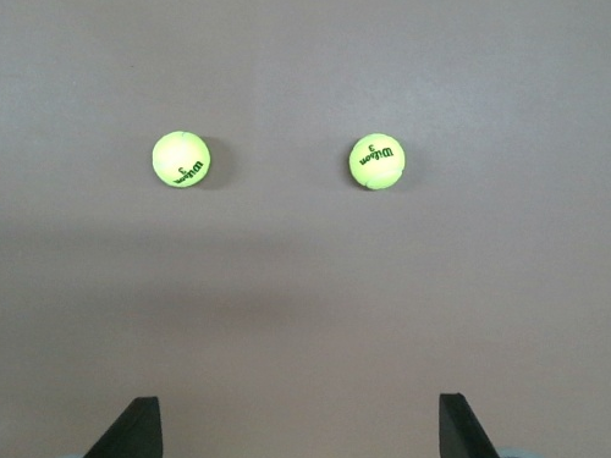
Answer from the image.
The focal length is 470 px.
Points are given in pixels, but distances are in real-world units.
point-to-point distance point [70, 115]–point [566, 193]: 66 cm
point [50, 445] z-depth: 69 cm
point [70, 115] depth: 63 cm
